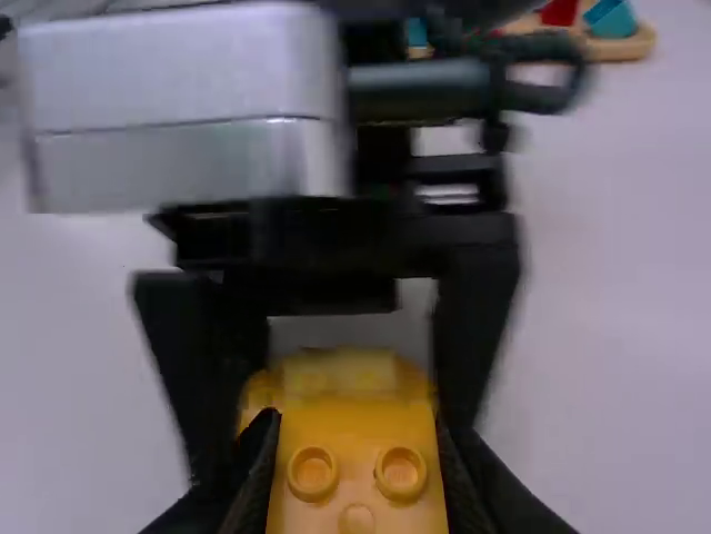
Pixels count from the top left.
Input: is the spot at [662, 73] further away than 10 inches from cam
A. Yes
B. No
Output: A
Input: Checking: how far is the spot at [140, 264] from my camera right now?
A. 9 inches
B. 17 inches
Output: A
Input: Which one is closer up, the spot at [89, 483] or the spot at [443, 439]?
A. the spot at [89, 483]
B. the spot at [443, 439]
Output: B
Input: Length of the straight line joining the spot at [311, 94] and the spot at [89, 483]?
A. 12 inches
B. 6 inches
C. 24 inches
Output: B
Input: Would you say the spot at [280, 432] is behind the spot at [188, 299], depth-wise, from the camera's view?
A. Yes
B. No
Output: B
Input: Less than 4 inches from the camera: is that where the spot at [311, 94] is?
A. No
B. Yes
Output: B
